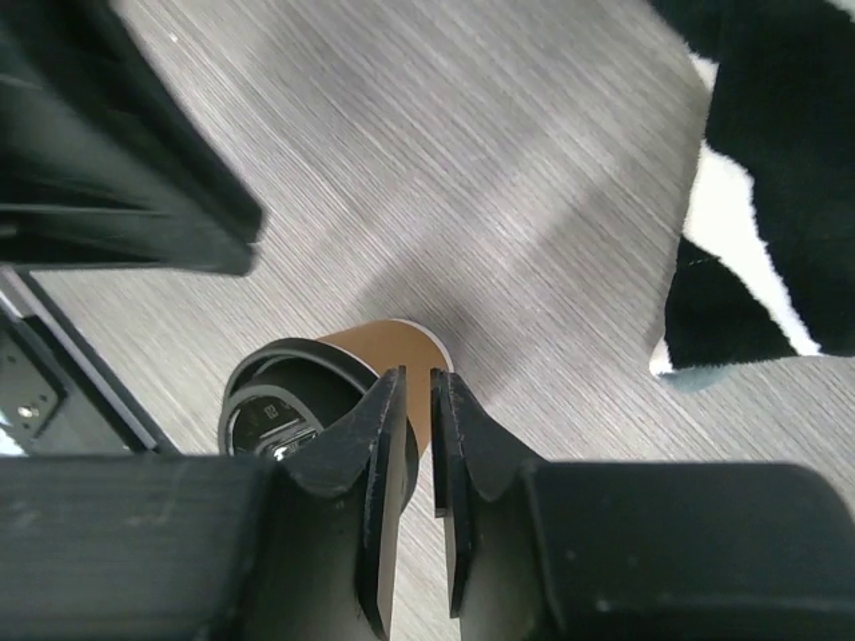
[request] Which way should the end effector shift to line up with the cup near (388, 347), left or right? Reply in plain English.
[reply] Hmm, left.
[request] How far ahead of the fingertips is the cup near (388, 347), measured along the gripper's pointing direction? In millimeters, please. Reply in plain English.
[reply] I'd say 55 millimeters.
